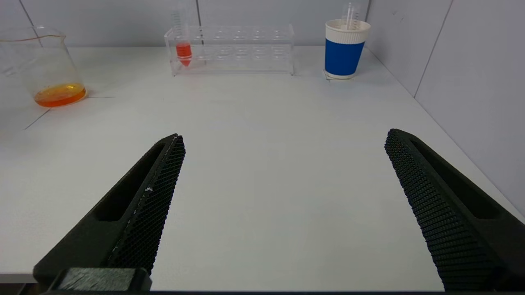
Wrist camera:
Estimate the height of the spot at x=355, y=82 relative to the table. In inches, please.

0.0 inches

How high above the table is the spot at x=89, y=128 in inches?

0.0 inches

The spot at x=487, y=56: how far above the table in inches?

4.3 inches

